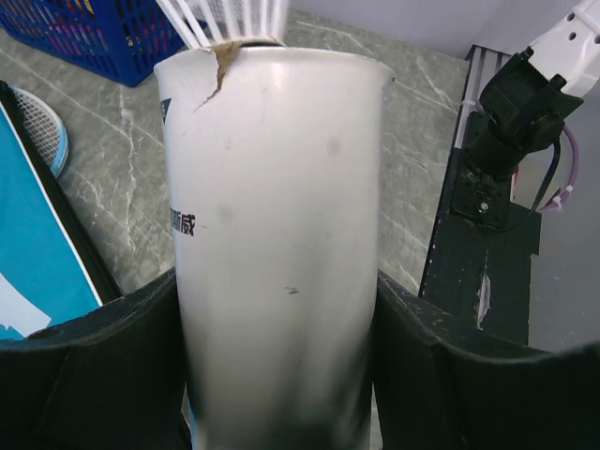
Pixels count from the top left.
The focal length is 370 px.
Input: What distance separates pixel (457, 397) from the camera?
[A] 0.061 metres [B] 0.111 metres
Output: [A] 0.061 metres
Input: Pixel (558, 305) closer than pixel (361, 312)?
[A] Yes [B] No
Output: [B] No
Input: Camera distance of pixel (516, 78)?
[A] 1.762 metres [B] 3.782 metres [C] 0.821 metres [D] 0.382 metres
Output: [D] 0.382 metres
